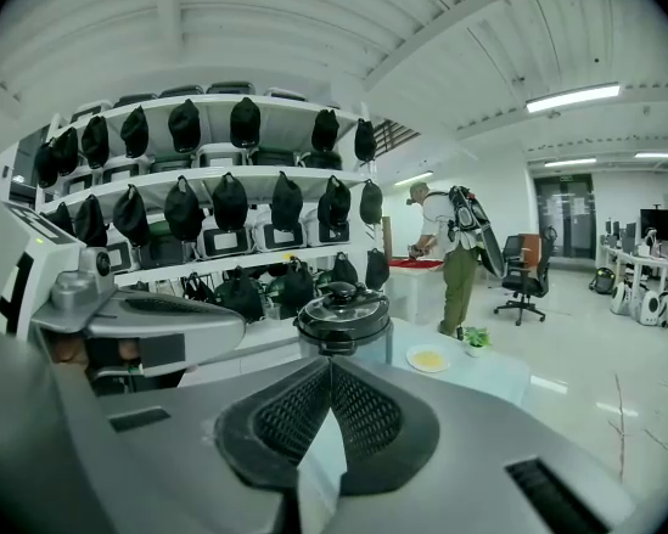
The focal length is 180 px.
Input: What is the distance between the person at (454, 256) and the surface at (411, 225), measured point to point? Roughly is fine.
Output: It's about 3.7m.
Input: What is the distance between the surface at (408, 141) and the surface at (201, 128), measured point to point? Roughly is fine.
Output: It's about 3.9m.
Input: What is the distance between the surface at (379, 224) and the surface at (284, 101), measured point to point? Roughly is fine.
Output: It's about 0.9m.
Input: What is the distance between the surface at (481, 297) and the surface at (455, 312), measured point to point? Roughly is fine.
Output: It's about 1.8m.
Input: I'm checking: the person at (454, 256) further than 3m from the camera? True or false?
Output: false
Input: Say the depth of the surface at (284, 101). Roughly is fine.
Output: It's about 0.8m away.
